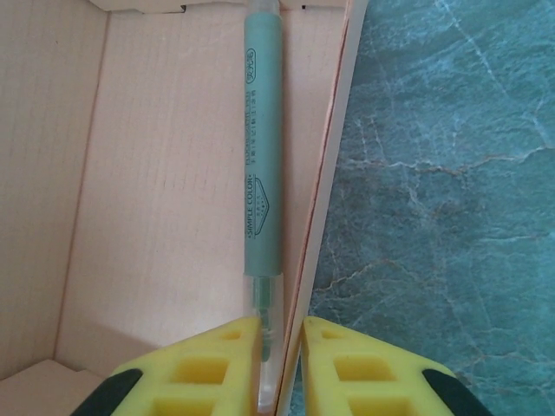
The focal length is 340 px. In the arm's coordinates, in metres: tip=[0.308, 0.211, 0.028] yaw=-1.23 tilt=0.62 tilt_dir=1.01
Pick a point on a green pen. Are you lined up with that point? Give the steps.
Green pen: at (258, 155)
Where the gripper would land if lowered straight down: (282, 332)
Error right in the picture ≈ -0.009 m
Error up in the picture ≈ 0.051 m
Picture right, in the arm's axes = (cos(yaw), sin(yaw)) = (cos(-1.23), sin(-1.23)) = (0.334, -0.942)
Picture up, in the arm's axes = (-sin(yaw), cos(yaw)) = (0.942, 0.334)
Move = error right * picture right + error up * picture up = -0.009 * (0.334, -0.942) + 0.051 * (0.942, 0.334) = (0.045, 0.026) m
Target = tip + move = (0.308, 0.211) + (0.045, 0.026) = (0.353, 0.237) m
Length of the move = sqrt(0.045^2 + 0.026^2) = 0.052 m
Lined up (within 0.02 m)? 0.052 >= 0.02, so no
